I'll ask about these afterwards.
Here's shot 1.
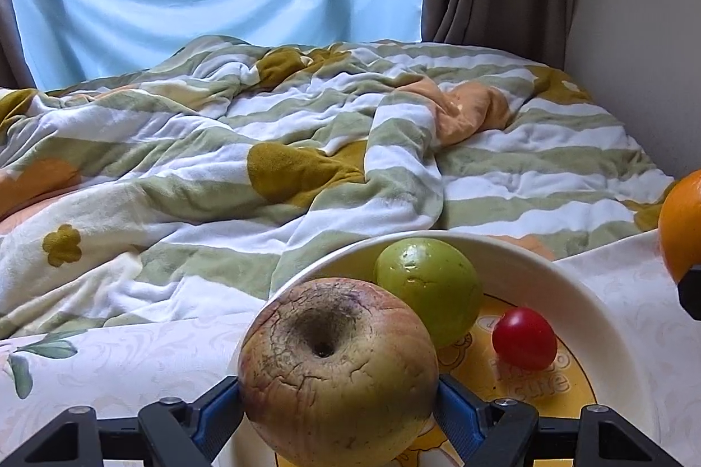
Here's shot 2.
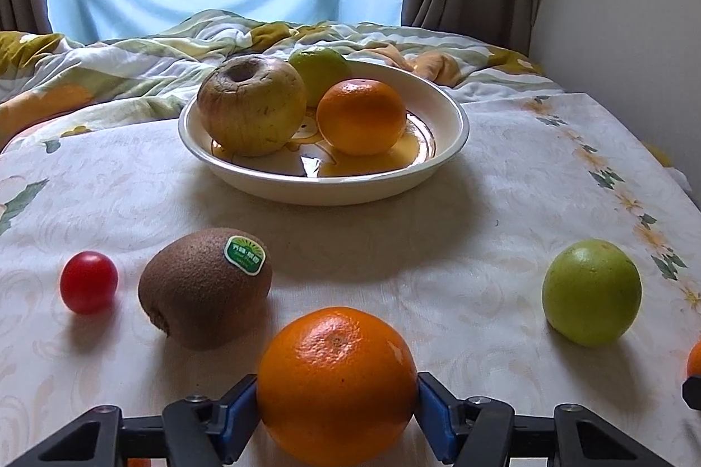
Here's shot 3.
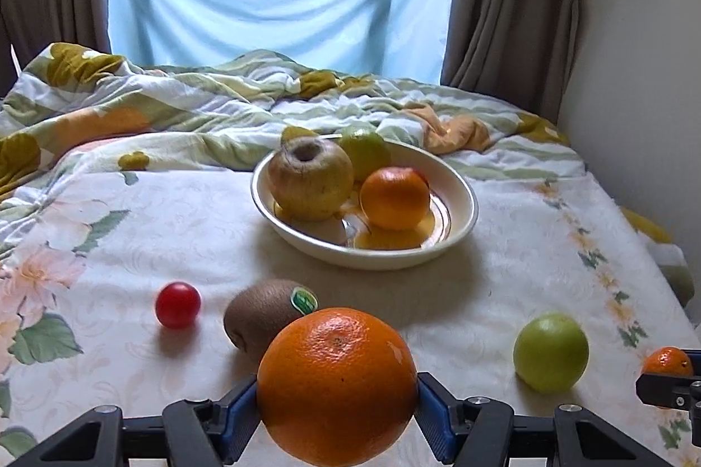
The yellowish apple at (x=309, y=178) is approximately 7 centimeters in width.
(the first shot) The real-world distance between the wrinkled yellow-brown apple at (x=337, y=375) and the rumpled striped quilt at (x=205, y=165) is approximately 53 centimeters.
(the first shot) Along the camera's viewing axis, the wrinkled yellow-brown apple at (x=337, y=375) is 12 centimeters out.
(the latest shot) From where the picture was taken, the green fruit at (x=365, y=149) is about 37 centimeters away.
